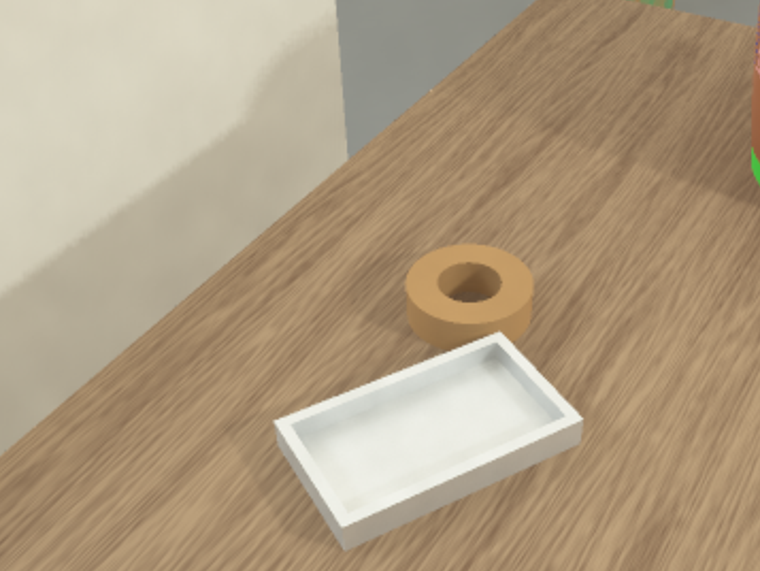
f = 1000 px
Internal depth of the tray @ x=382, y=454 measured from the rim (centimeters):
1.0
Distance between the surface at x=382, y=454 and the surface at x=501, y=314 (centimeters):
9.5
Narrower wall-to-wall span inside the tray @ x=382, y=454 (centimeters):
5.6
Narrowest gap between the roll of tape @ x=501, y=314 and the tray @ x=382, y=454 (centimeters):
0.4
